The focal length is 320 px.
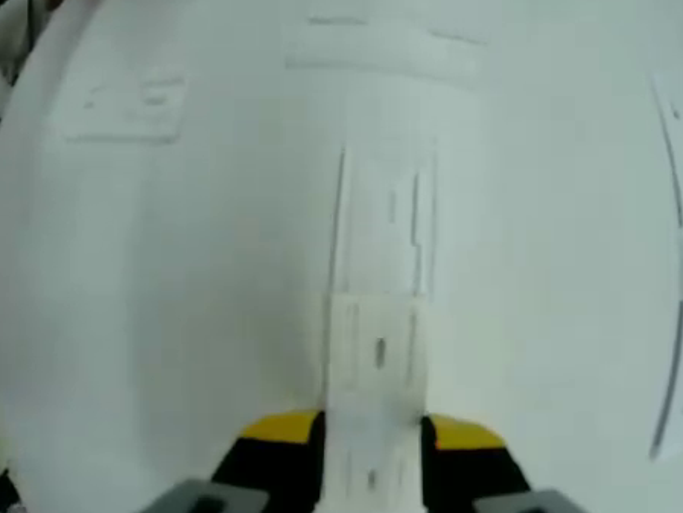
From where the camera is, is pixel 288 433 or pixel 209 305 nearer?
pixel 288 433

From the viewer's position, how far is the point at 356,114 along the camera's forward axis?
133mm

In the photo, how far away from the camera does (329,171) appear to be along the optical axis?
13.1 cm

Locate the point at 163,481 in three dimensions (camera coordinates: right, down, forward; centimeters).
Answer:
(-9.9, 11.9, 12.1)

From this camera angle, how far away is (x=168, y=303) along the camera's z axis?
12.7 cm

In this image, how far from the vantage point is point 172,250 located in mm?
129

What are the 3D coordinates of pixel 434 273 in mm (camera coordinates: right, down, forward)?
(38, 7, 128)

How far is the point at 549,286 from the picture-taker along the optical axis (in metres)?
0.127

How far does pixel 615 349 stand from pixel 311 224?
17.6cm

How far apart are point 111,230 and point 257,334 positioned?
0.301 feet

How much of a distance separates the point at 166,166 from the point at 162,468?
0.152 metres

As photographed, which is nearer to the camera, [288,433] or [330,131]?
[288,433]

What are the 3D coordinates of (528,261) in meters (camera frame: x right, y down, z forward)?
(0.084, 0.002, 0.128)

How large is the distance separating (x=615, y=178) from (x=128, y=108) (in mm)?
276

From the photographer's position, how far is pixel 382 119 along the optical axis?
0.132 meters

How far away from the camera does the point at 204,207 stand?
13.0 centimetres

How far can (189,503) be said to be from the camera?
49mm

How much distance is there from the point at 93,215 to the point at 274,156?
0.340 ft

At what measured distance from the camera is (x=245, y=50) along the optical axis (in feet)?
0.445

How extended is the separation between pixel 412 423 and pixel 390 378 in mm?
23

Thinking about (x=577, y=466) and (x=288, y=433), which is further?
(x=577, y=466)
